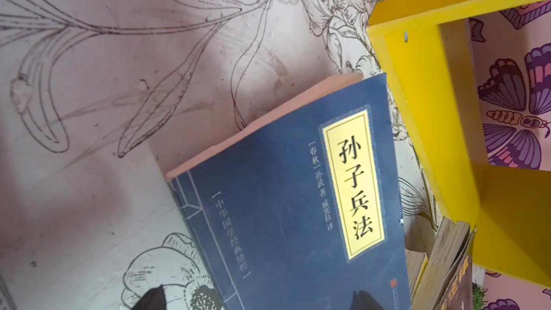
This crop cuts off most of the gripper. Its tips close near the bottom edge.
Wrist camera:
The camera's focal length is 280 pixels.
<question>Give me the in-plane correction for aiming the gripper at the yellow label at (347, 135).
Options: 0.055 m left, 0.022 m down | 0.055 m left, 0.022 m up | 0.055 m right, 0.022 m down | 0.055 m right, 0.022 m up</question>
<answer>0.055 m right, 0.022 m up</answer>
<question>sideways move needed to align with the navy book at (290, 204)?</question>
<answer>0.020 m right.</answer>
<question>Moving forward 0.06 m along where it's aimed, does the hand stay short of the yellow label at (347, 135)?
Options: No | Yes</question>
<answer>Yes</answer>
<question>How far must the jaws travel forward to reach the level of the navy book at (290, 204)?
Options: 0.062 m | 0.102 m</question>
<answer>0.062 m</answer>
